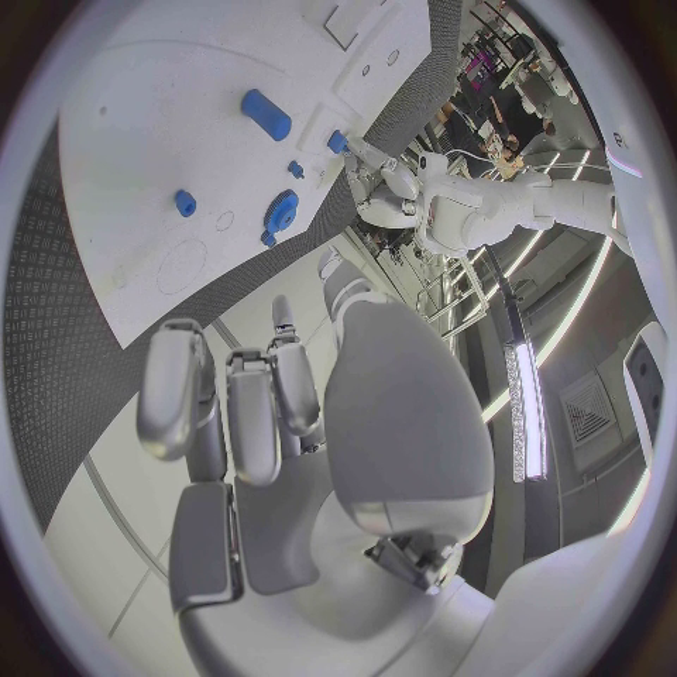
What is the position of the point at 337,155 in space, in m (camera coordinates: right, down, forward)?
(0.009, -0.245, 0.265)

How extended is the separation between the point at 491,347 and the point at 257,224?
3.120m

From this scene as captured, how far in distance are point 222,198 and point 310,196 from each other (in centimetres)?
20.5

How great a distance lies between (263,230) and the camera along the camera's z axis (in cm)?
27.0

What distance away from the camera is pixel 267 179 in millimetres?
190

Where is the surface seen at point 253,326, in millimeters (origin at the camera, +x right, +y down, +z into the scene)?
(-470, -55, 1074)

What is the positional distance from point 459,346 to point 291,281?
2.573 meters

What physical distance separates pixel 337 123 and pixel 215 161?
0.548ft

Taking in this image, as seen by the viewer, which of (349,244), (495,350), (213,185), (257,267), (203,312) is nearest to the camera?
(213,185)

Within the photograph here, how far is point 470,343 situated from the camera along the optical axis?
2599mm

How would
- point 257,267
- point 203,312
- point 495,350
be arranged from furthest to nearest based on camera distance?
point 495,350 > point 257,267 > point 203,312

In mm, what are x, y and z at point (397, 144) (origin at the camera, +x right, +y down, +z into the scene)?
(191, -459, 435)

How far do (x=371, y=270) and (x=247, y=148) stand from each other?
125.4 cm

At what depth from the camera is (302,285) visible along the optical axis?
4.233 ft

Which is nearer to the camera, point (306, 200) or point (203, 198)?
point (203, 198)

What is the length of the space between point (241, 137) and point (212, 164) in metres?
0.031

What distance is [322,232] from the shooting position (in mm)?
565

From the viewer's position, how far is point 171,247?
13.4cm

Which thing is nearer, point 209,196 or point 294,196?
point 209,196

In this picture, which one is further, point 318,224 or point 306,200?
point 318,224

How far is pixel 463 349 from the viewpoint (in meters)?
2.546

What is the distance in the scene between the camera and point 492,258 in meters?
0.564

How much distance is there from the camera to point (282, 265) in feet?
1.588
